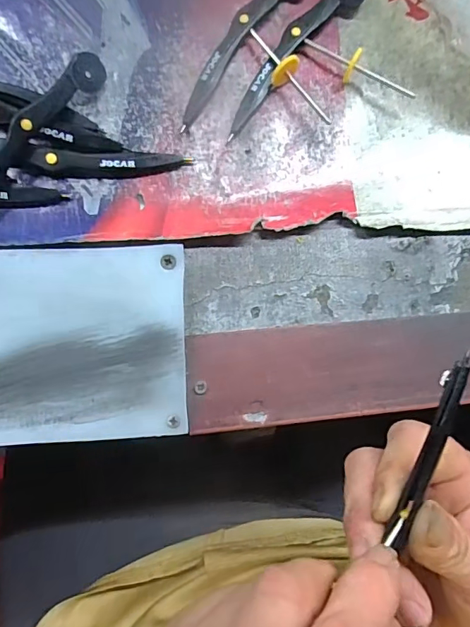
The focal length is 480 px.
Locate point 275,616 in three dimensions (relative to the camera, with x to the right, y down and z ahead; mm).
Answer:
(13, 96, 151)

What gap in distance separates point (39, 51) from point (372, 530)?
0.921ft

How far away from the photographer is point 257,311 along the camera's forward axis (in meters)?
0.255

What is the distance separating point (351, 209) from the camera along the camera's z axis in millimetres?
259

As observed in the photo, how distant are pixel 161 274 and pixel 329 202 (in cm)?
9.8

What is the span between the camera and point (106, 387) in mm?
236

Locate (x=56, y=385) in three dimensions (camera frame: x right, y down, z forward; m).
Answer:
(-0.087, 0.035, 0.234)

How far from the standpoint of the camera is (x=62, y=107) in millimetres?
243

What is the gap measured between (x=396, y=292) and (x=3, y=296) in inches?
7.99

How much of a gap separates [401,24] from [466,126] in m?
0.070

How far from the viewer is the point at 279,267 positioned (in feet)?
0.849

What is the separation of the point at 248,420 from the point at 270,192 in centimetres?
12.2

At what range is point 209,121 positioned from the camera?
0.259 metres

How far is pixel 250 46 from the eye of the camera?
0.266 metres

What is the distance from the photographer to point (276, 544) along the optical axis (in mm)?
330

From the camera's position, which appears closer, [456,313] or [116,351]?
[116,351]

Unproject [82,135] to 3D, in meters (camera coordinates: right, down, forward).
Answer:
(-0.078, -0.091, 0.249)

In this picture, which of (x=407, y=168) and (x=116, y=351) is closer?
(x=116, y=351)

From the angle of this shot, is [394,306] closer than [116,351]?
No

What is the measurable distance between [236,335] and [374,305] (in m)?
0.078

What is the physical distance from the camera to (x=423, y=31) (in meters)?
0.277
